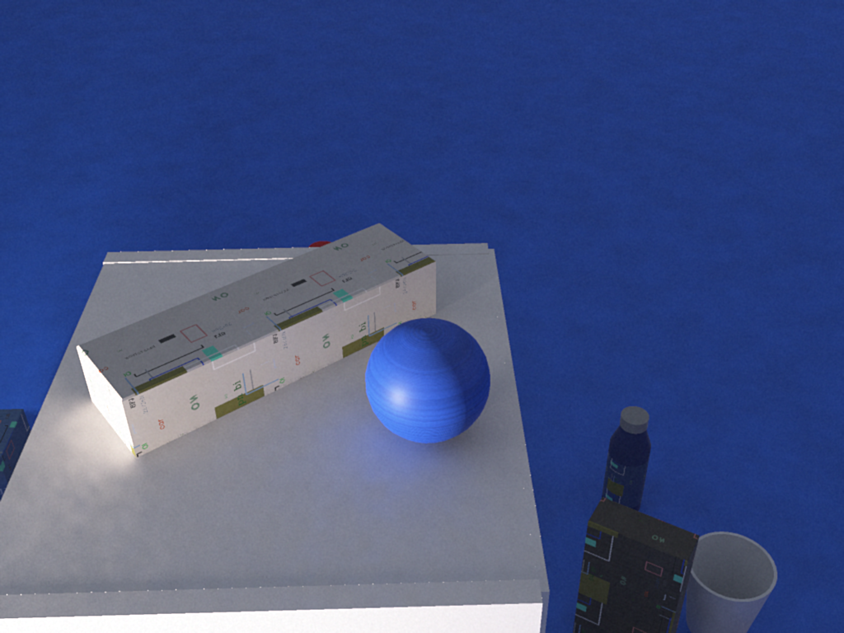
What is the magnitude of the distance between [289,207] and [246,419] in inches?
49.35

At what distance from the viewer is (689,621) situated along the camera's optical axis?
971 mm

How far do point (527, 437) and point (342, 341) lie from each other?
755 millimetres

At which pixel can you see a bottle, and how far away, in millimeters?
(628,459), 1044 millimeters

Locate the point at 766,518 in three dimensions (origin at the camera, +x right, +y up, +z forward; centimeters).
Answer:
(39.5, -23.2, 109.5)

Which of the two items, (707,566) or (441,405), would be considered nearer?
(441,405)

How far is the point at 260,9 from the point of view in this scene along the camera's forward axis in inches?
98.74

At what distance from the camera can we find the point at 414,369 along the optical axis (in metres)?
0.41

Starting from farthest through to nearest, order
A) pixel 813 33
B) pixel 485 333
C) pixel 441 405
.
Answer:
pixel 813 33 → pixel 485 333 → pixel 441 405

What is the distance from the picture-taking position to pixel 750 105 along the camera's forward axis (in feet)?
6.54

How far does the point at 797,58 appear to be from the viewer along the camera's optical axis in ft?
7.20

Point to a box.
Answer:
(255, 335)

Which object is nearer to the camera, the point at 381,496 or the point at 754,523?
the point at 381,496

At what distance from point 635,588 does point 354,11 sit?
1.95 metres

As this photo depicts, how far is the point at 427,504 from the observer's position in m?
0.41

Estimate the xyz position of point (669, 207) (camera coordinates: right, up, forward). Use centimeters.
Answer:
(43.1, 19.0, 166.2)

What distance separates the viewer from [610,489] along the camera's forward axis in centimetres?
108.4

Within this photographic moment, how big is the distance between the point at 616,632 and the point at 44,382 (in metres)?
0.82

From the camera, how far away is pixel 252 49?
2279mm
